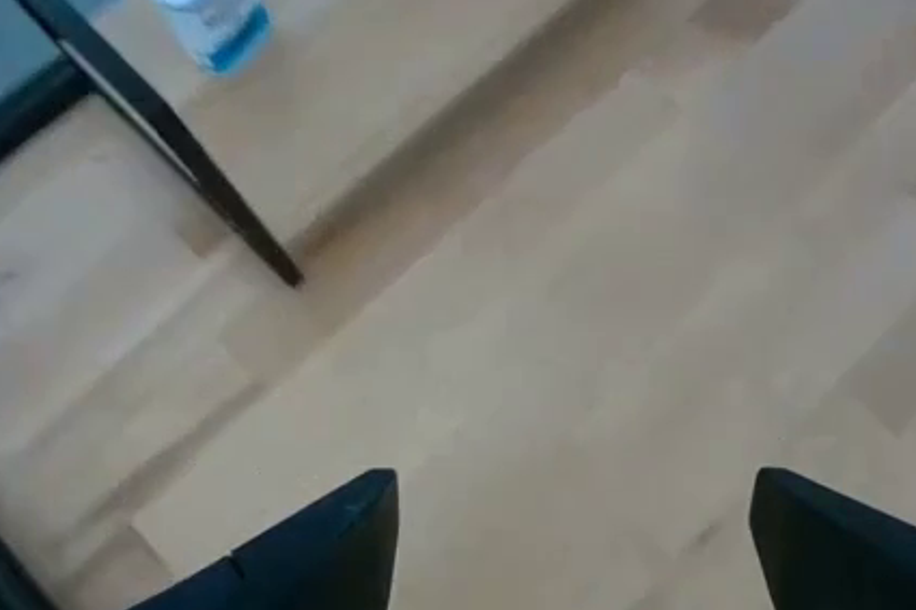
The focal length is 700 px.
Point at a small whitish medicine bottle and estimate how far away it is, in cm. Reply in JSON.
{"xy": [216, 35], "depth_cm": 38.5}
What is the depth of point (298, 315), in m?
0.43
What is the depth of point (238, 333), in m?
0.43
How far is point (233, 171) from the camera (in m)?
0.40
